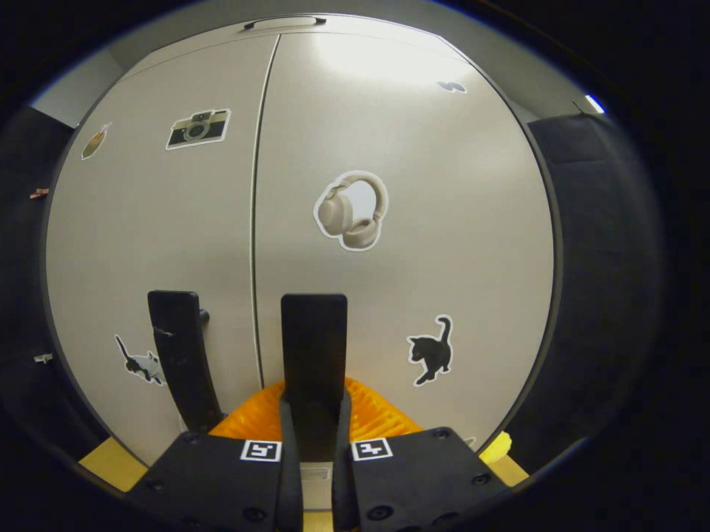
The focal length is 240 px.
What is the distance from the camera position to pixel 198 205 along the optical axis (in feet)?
0.393

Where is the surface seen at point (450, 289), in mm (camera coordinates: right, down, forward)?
(66, 17, 151)

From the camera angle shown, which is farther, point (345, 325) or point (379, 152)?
point (379, 152)

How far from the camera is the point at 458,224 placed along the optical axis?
0.152 metres

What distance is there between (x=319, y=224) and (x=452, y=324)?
0.385ft

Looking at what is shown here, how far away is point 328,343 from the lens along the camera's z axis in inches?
3.88

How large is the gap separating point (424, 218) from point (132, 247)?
7.97 inches

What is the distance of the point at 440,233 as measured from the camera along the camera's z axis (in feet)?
0.489

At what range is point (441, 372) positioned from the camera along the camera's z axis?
0.504 ft

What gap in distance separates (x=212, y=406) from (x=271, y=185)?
14.9cm

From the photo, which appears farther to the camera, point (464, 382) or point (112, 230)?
point (464, 382)

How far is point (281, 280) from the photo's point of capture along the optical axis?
13.0cm

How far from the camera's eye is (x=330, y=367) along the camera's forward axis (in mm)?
99

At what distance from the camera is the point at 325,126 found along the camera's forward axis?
0.441ft

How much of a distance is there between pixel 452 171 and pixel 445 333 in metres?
0.130

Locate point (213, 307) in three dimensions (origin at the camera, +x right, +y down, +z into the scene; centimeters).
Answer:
(-8.4, 2.8, 12.2)

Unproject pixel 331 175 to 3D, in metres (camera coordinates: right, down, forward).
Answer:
(-0.012, -0.063, 0.135)

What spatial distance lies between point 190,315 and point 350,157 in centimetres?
13.6

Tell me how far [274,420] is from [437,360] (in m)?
0.118

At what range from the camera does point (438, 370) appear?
0.153 meters

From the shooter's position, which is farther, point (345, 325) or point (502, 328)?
point (502, 328)
